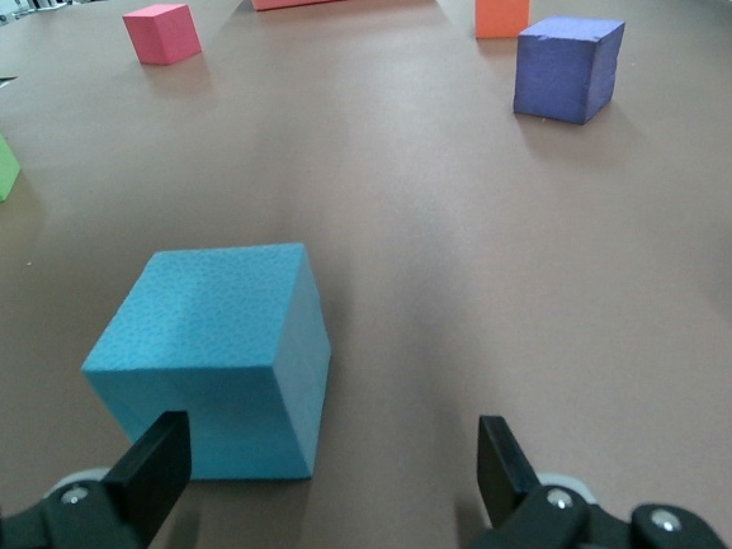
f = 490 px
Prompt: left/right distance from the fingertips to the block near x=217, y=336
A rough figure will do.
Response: 0.04 metres left, roughly.

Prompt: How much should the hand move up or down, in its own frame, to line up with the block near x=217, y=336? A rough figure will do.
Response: Looks like 0.03 metres up.

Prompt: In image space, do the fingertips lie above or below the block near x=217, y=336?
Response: The fingertips appear below the block near x=217, y=336 in the shot.

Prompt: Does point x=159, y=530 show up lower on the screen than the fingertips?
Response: Yes.

